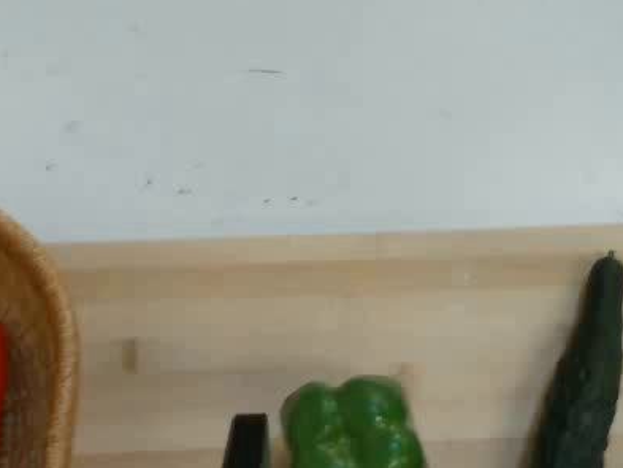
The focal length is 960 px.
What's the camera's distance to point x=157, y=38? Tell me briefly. Point x=157, y=38 appears at a camera distance of 0.678 metres.
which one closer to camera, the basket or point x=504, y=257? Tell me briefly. Weighing the basket against point x=504, y=257 for camera distance, the nearer is the basket.
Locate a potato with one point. I don't see the potato anywhere in the frame.
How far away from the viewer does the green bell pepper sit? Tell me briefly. The green bell pepper lies at roughly 0.412 metres from the camera.
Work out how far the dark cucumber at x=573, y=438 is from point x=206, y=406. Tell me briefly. The dark cucumber at x=573, y=438 and point x=206, y=406 sit about 0.186 metres from each other.
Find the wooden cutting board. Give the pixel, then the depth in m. x=267, y=319, 0.532 metres
